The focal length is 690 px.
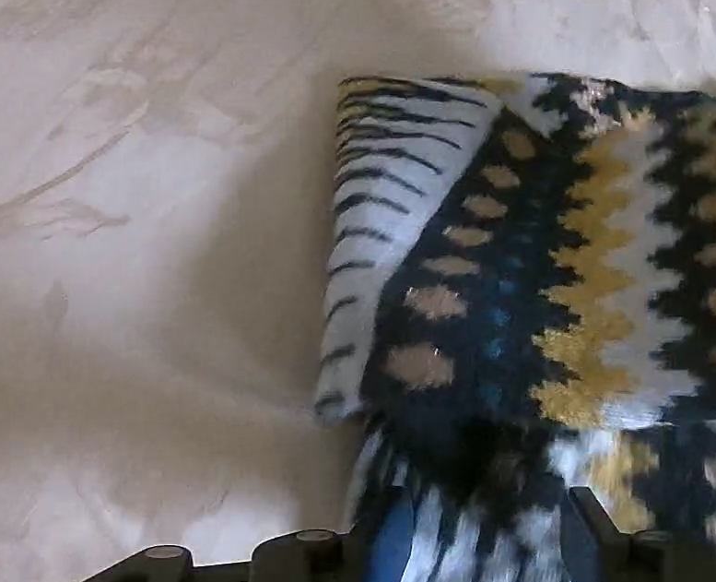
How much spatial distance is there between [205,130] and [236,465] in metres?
0.111

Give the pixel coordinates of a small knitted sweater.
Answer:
(680, 267)

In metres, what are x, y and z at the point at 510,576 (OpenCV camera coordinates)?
(0.035, 0.068, 0.151)

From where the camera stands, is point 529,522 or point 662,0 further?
point 662,0

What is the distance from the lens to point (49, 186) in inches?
7.92

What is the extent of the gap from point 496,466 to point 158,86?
0.556ft

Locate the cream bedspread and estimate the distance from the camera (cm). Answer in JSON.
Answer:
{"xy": [82, 148], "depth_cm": 21.0}

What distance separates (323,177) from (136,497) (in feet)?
0.357

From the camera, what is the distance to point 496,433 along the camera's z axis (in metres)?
0.169

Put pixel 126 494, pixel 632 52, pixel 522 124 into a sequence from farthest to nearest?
pixel 632 52, pixel 522 124, pixel 126 494

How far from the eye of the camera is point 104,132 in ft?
0.707

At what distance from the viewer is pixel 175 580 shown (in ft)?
0.288

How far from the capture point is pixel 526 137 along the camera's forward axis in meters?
0.225

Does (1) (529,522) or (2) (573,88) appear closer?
(1) (529,522)

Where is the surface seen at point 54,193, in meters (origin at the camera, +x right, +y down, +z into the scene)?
(-0.096, -0.032, 0.200)

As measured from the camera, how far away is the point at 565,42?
0.875ft

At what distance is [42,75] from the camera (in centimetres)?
22.8

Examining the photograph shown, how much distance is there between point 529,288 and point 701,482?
0.072m

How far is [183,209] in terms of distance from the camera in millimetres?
201
